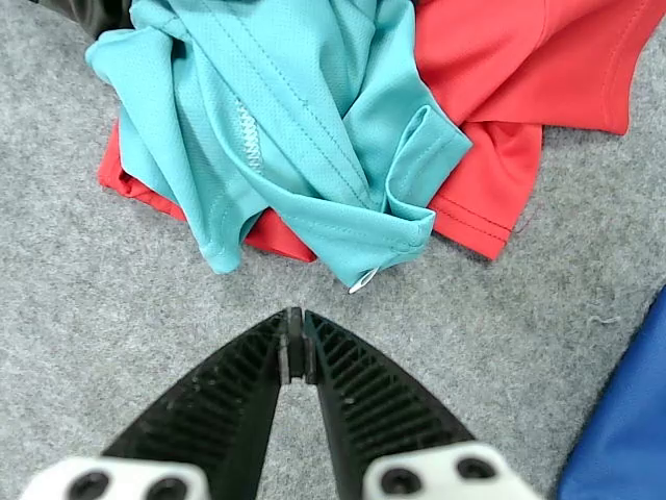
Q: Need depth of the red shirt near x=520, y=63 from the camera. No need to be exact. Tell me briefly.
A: The red shirt near x=520, y=63 is at a depth of 20 centimeters.
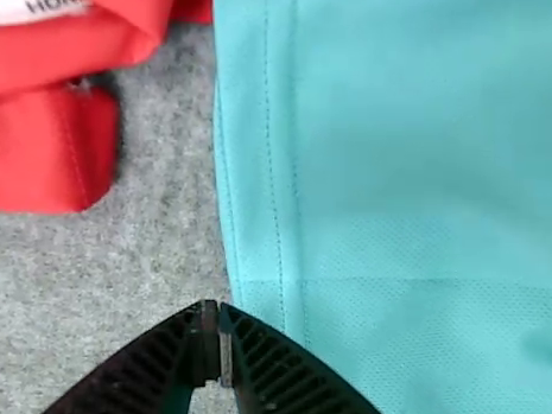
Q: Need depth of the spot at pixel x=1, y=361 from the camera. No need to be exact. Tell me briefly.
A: The spot at pixel x=1, y=361 is at a depth of 18 centimeters.
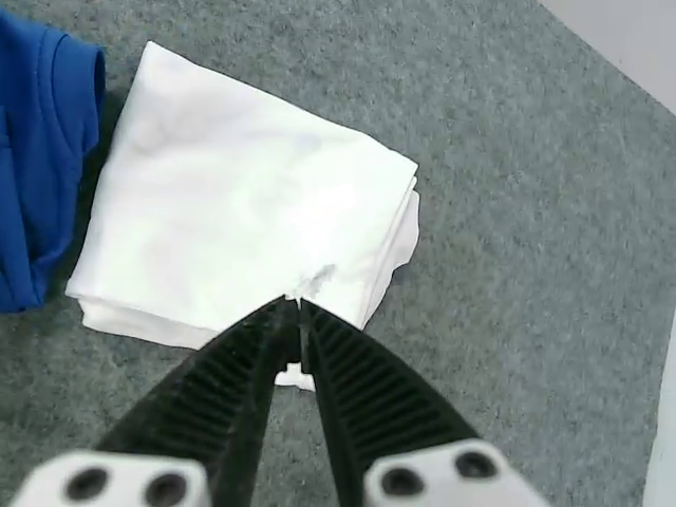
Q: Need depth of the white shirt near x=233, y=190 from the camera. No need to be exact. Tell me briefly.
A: The white shirt near x=233, y=190 is at a depth of 26 centimeters.
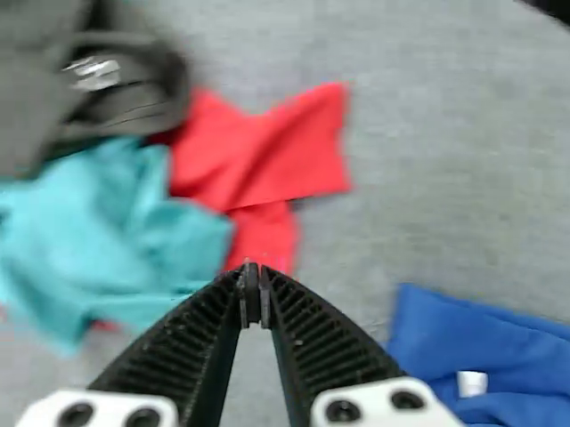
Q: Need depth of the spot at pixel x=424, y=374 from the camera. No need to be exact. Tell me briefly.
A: The spot at pixel x=424, y=374 is at a depth of 28 centimeters.
